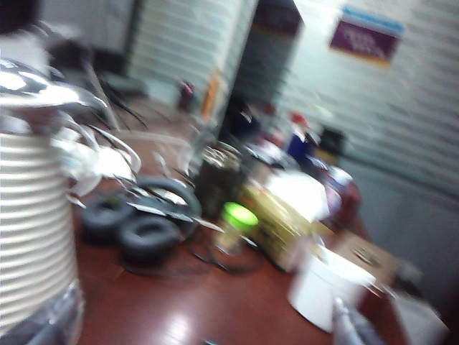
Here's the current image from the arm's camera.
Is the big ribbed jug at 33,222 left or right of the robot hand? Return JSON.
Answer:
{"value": "left"}
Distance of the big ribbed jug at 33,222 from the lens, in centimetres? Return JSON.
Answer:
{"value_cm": 26.0}
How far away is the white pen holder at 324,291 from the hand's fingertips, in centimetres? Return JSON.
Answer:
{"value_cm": 43.3}
